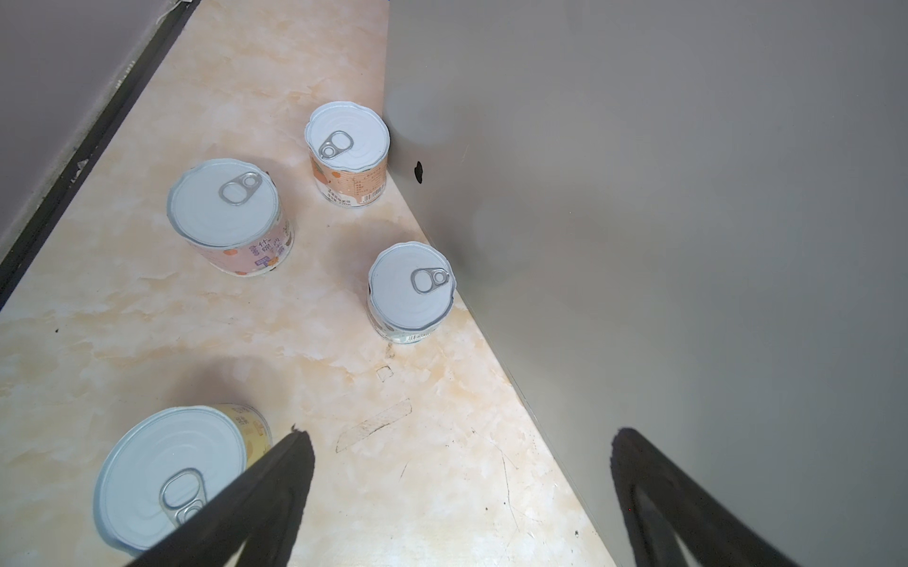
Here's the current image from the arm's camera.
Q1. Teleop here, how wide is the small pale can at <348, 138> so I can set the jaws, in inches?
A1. 2.7 in

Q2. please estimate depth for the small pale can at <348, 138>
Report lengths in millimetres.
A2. 295 mm

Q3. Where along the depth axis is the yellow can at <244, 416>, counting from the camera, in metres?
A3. 0.226 m

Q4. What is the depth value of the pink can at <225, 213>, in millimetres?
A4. 245 mm

